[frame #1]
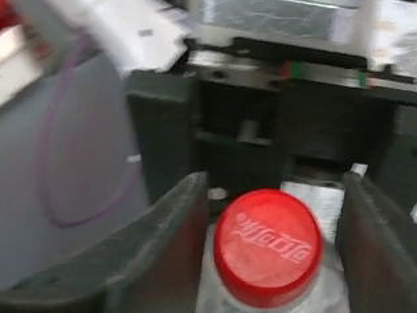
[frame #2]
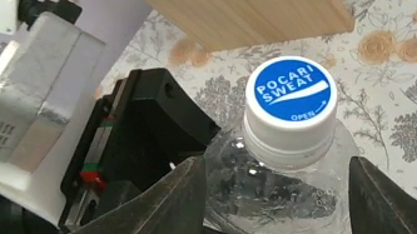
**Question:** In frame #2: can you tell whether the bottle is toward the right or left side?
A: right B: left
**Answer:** A: right

